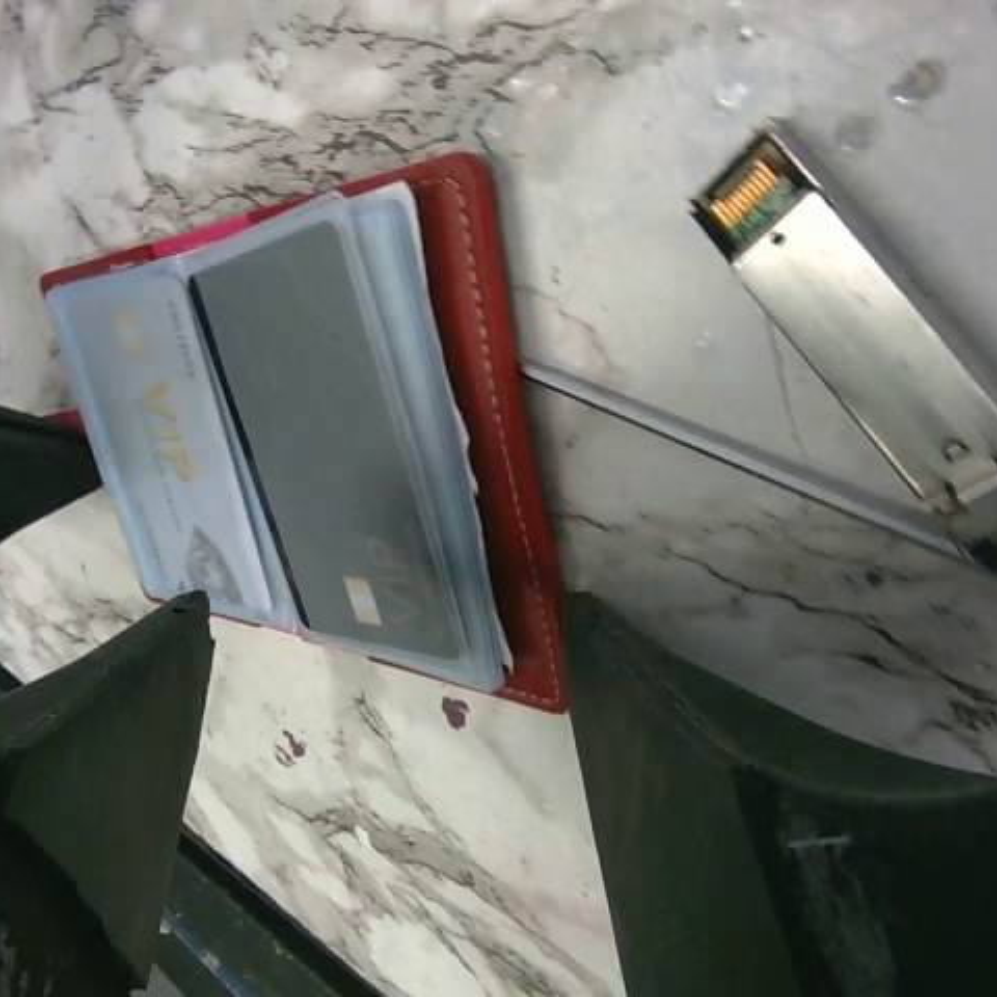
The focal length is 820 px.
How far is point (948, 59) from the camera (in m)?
0.09
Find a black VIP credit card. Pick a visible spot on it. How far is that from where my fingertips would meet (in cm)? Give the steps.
Where the fingertips would meet: at (383, 611), depth ≈ 14.9 cm
Black VIP credit card: at (277, 306), depth ≈ 15.7 cm
Ahead = object depth - fingertip depth = 15.7 - 14.9 = 0.8 cm
Right of the fingertips ≈ -2.1 cm
Down from the fingertips ≈ -5.8 cm
Total distance = sqrt(ahead^2 + right^2 + down^2) = sqrt(0.8^2 + (-2.1)^2 + (-5.8)^2) = 6.2 cm
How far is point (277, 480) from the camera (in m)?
0.18
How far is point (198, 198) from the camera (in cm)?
18.2
